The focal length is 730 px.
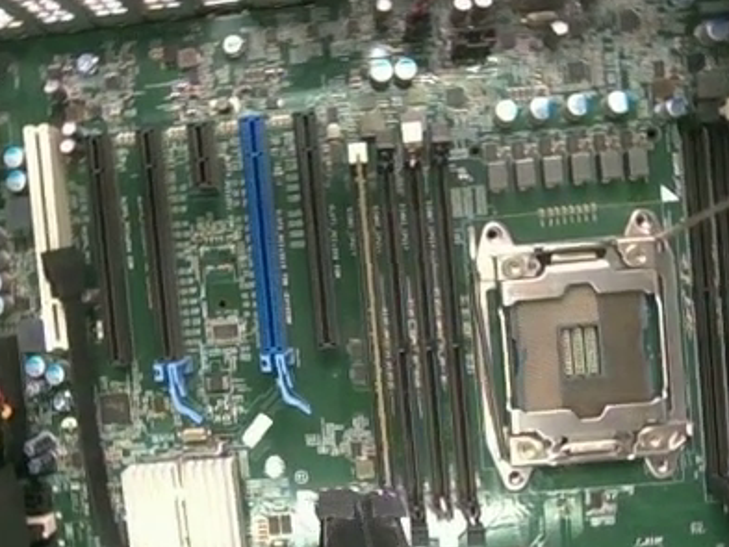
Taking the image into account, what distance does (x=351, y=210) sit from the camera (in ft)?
0.930

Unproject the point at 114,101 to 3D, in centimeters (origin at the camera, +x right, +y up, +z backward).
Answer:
(-9.9, 6.8, -28.3)

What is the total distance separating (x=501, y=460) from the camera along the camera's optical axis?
11.30 inches

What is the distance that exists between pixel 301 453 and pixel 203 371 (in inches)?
1.99

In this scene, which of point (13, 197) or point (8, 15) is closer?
point (8, 15)

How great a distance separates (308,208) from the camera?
0.912 ft

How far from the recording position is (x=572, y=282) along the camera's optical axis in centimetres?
28.0

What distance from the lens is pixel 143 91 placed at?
283mm

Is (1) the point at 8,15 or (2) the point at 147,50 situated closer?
(1) the point at 8,15

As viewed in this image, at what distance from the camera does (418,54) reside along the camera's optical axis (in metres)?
0.283

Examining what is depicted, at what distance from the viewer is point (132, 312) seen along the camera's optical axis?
28.6 centimetres

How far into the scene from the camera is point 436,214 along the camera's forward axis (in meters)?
0.281

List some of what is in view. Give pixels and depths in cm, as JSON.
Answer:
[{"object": "empty CPU socket", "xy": [583, 347], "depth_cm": 28.4}, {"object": "motherboard", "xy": [208, 282], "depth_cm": 28.6}]

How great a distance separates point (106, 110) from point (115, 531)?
0.168 metres

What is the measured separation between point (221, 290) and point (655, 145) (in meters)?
0.176

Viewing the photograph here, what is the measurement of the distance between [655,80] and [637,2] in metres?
0.031

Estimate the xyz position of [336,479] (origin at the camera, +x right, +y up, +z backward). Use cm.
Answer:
(-1.1, -8.1, -28.8)
